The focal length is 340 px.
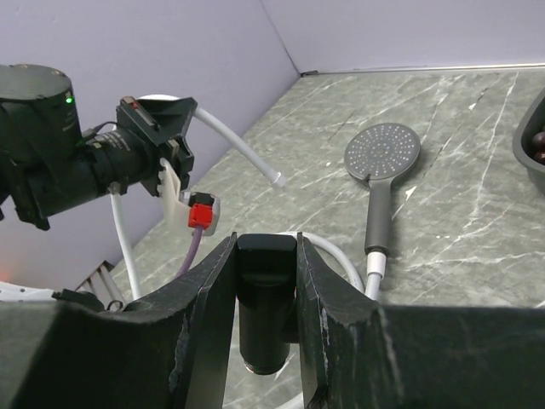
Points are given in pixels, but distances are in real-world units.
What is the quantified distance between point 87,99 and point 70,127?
1.627ft

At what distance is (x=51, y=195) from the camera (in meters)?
0.28

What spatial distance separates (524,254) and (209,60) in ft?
2.44

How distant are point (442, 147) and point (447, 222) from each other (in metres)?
0.15

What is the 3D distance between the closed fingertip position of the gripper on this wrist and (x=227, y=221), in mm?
518

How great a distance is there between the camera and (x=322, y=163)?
25.07 inches

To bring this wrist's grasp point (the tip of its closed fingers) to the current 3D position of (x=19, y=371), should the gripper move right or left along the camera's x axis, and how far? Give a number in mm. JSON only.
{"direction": "left", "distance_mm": 18}

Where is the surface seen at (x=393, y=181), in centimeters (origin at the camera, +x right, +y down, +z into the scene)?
(17.1, -3.2, 49.9)

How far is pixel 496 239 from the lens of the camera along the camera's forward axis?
384 millimetres

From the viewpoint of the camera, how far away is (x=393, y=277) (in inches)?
16.31

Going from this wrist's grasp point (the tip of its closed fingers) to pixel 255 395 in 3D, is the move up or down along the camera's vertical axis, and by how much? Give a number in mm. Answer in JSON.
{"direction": "down", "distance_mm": 212}

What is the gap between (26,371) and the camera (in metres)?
0.03

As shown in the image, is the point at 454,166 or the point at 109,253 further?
the point at 109,253

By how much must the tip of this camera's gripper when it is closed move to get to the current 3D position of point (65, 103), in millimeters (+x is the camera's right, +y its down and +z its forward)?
(-152, -92, 96)

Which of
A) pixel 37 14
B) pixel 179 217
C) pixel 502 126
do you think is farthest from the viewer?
pixel 37 14

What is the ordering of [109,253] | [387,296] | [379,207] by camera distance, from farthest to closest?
[109,253], [379,207], [387,296]

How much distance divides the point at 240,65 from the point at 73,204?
67.4cm

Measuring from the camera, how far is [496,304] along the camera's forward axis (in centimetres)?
34.1

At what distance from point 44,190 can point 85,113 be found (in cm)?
48.1

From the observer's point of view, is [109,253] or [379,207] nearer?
[379,207]

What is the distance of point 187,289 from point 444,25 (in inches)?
27.67

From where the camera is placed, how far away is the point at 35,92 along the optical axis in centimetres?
23.0

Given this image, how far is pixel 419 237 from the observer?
433 millimetres

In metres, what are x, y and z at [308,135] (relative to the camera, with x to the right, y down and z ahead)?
(0.064, -0.144, 0.722)

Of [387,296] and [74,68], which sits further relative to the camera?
[74,68]

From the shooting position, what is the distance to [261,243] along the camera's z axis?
13.6 cm

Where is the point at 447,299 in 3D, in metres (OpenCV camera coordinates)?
(0.186, 0.106, 0.366)
